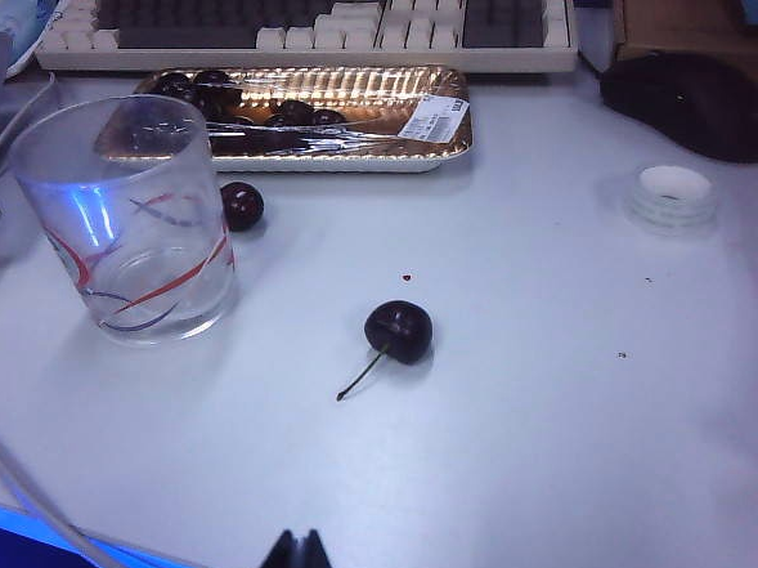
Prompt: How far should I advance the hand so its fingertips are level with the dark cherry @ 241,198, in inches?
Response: 9.9 inches

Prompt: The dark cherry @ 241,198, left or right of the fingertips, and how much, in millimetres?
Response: left by 60 millimetres

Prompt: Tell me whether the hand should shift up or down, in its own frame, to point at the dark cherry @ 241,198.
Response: down

